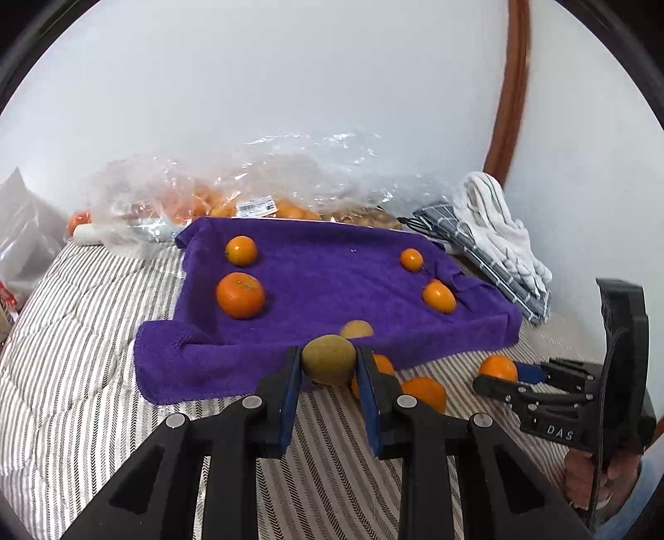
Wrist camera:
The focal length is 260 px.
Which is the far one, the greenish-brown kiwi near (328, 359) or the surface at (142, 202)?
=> Probably the surface at (142, 202).
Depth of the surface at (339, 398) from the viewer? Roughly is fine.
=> Roughly 7 in.
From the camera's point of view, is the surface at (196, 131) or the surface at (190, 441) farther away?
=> The surface at (196, 131) is more distant.
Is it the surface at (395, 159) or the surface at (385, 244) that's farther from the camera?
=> The surface at (395, 159) is deeper.
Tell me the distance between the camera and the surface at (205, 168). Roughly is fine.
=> I'd estimate 14 in.
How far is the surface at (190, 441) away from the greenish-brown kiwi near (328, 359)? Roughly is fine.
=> It comes to 3 in.
